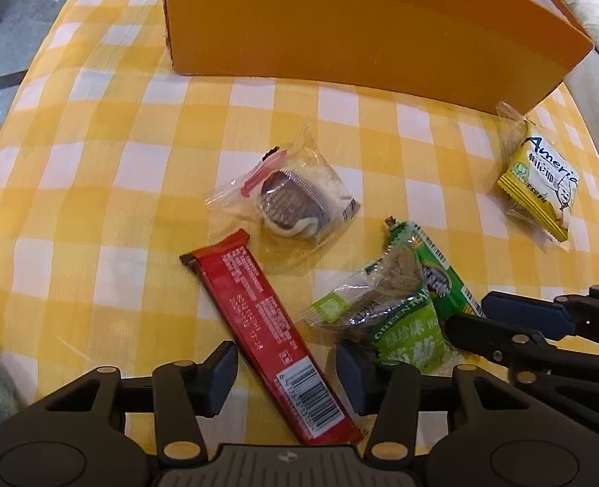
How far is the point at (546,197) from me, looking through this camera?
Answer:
Close to 195 millimeters.
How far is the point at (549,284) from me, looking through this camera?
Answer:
Close to 209 millimeters.
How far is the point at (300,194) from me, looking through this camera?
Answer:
Close to 150 millimeters.
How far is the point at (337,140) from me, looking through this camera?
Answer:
Close to 209 millimeters.
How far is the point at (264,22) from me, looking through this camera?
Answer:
Close to 173 millimeters.
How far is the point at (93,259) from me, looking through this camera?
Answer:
Close to 158 millimeters.
